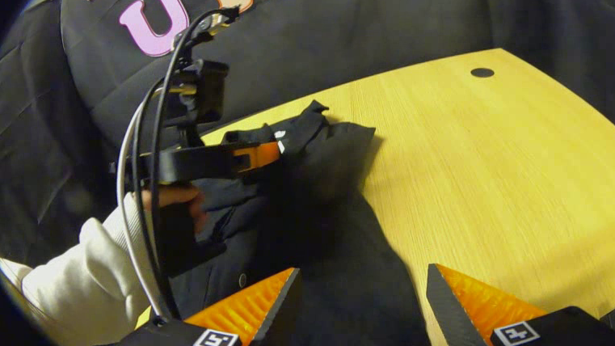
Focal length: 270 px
(1) the depth at the garment near <352, 320>? [cm] Answer in JSON.
Solution: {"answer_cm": 22.2}
(2) How far is pixel <473, 62> from me, looking through this camera? [cm] Answer in JSON.
Solution: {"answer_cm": 55.7}
(3) Give the range difference of pixel <392, 48> relative to pixel <276, 193>. [cm] Answer in JSON.
Solution: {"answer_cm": 29.9}
(4) What distance is pixel <468, 241> from the camera at? [cm] Answer in JSON.
Solution: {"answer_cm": 23.5}
(5) Tell me the distance between the camera and pixel <254, 319>. [cm] Answer in JSON.
Solution: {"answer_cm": 9.2}
